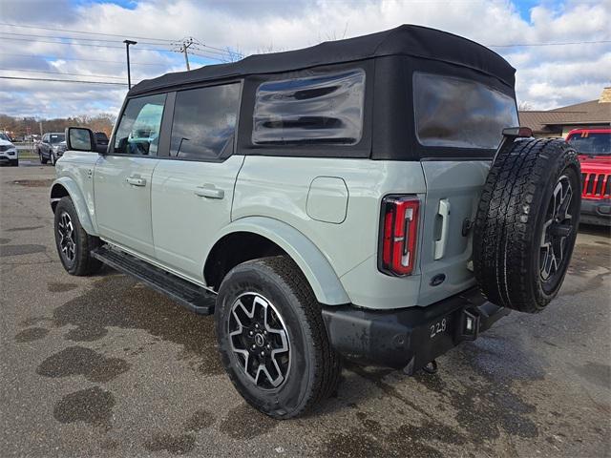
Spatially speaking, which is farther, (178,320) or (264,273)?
(178,320)

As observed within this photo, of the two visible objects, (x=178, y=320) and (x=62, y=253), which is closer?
(x=178, y=320)

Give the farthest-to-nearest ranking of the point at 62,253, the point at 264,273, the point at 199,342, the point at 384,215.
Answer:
the point at 62,253
the point at 199,342
the point at 264,273
the point at 384,215

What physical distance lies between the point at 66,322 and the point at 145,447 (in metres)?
1.94

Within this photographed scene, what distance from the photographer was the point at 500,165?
7.18 ft

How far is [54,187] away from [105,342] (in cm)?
246

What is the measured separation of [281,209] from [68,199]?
3.45m

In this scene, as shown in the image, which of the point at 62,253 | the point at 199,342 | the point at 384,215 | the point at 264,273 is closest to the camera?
the point at 384,215

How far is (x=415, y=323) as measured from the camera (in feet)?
6.68

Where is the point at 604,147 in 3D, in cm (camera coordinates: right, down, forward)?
(566, -154, 806)

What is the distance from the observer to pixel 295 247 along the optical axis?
217 centimetres

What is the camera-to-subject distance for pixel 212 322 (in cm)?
376

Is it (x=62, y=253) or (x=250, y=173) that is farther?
(x=62, y=253)

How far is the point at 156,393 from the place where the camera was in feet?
8.75

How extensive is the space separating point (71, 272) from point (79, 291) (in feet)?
1.84

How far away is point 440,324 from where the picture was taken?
7.13 ft

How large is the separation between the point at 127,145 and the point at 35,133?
8345 cm

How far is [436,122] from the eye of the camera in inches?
88.1

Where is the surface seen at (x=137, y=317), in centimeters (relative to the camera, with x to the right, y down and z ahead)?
(-150, 79, 382)

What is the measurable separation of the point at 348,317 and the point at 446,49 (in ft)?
4.95

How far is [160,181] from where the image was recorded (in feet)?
10.4

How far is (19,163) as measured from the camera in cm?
2484

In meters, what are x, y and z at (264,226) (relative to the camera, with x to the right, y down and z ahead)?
(-0.22, -0.01, 2.35)
